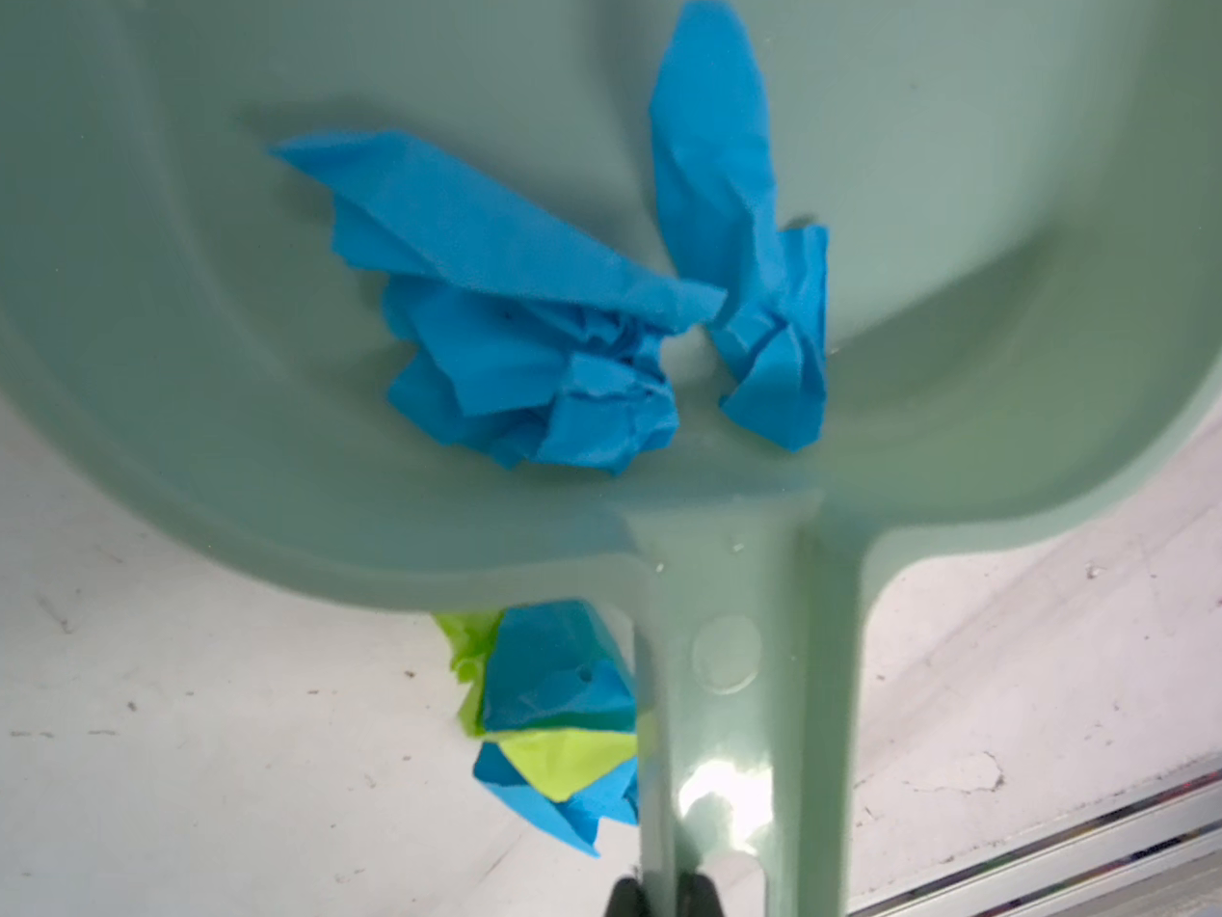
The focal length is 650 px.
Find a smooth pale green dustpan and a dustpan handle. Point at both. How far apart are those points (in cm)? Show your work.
Smooth pale green dustpan: pixel (1040, 144), depth ≈ 10.1 cm
Dustpan handle: pixel (751, 614), depth ≈ 8.7 cm
Offset across the image ≈ 8.1 cm
Depth offset = 10.1 - 8.7 = 1.4 cm
Straight-line distance = √(offset across the image² + depth offset²) = √(8.1² + 1.4²) = 8.2 cm
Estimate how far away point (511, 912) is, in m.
0.175
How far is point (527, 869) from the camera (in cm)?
16.7
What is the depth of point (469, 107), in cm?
8.7
